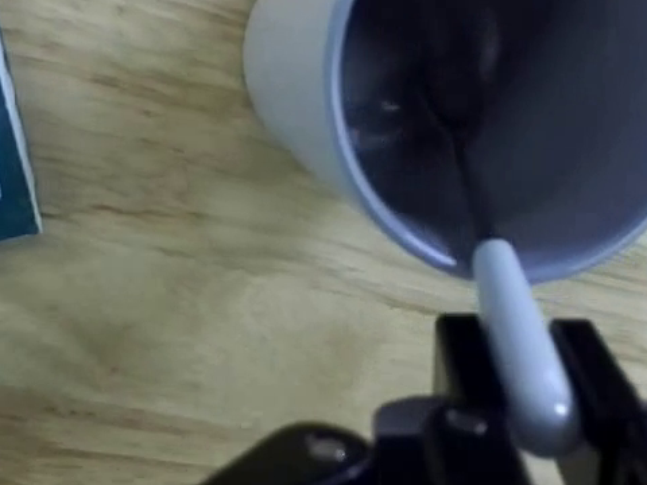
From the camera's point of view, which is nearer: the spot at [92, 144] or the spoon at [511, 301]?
the spoon at [511, 301]
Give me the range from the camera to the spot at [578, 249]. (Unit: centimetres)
about 21.2 centimetres
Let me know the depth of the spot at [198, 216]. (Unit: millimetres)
about 309 millimetres
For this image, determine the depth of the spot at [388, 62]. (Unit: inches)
about 12.0 inches
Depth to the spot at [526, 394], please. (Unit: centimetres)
about 14.2 centimetres
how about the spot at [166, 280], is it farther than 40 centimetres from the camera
no
